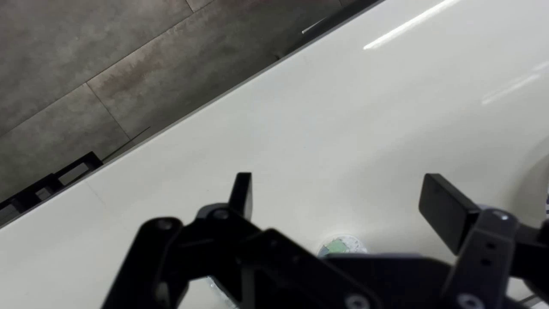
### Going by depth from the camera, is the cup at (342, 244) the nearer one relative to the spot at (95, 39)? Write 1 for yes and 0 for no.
1

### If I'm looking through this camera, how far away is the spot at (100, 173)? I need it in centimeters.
It's 33.7 centimeters away.

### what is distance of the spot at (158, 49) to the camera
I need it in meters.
Roughly 1.070 meters.

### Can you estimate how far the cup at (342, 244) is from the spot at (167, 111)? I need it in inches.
roughly 36.7 inches

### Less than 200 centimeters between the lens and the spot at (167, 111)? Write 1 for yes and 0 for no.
1

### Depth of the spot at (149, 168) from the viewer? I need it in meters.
About 0.338 meters.

